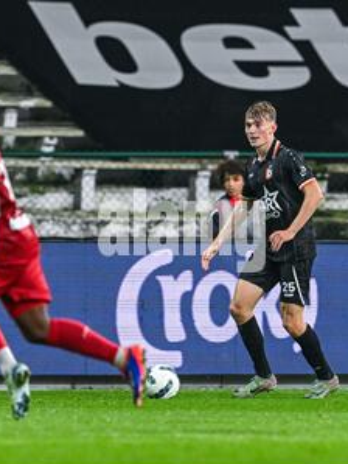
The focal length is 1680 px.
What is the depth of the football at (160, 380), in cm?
1360.9
